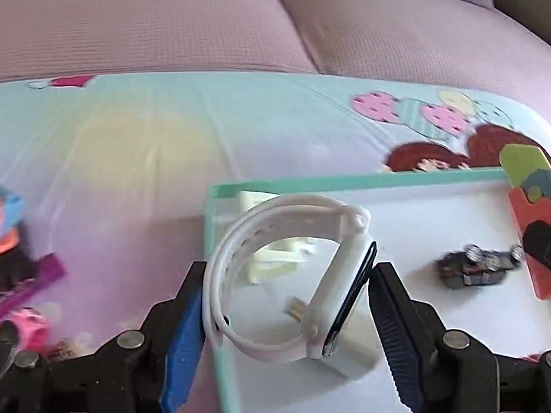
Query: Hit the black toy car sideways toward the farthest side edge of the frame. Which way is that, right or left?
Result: left
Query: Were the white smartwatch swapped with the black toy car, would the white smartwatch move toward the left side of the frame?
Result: no
